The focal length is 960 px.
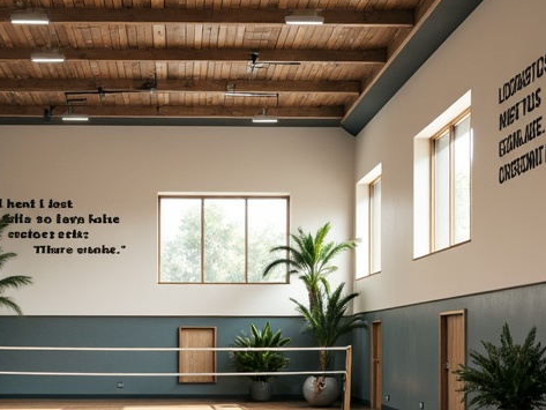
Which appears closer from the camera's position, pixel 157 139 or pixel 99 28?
pixel 99 28

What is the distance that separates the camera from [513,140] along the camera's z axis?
12569mm

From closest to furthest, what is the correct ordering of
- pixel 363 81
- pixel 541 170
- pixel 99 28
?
1. pixel 541 170
2. pixel 99 28
3. pixel 363 81

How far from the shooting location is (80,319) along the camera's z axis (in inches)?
886

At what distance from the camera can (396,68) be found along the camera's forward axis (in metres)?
17.8

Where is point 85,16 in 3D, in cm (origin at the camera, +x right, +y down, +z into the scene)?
(-309, -307, 1608)

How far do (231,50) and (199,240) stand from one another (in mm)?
5992

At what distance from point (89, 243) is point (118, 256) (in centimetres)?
76

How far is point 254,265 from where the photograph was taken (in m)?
23.1

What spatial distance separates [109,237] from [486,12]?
11650 millimetres

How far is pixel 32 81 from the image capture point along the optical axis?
2028 cm

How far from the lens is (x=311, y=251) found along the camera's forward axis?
72.2 feet

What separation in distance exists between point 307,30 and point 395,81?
89.4 inches

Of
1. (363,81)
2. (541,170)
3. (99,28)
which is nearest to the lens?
(541,170)

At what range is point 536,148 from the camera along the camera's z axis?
38.5ft

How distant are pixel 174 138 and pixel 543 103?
1277 cm

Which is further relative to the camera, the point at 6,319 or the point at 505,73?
the point at 6,319

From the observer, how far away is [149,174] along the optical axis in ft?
75.1

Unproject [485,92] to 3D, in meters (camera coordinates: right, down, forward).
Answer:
(2.89, -1.50, 13.70)

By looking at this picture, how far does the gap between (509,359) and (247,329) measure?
12.7 meters

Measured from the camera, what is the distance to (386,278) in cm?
1965

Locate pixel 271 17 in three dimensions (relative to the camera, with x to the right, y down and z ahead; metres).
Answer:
(-0.04, -3.06, 16.42)
